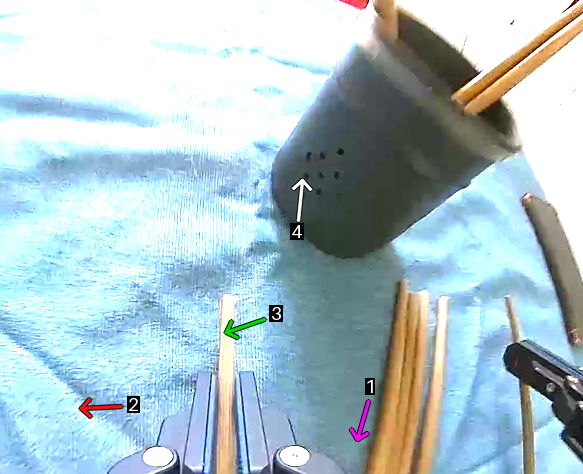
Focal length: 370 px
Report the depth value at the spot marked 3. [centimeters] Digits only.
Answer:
13.1
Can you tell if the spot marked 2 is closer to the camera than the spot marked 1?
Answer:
Yes
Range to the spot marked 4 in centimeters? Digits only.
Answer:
16.3
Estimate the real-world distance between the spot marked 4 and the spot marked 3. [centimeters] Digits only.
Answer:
7.3
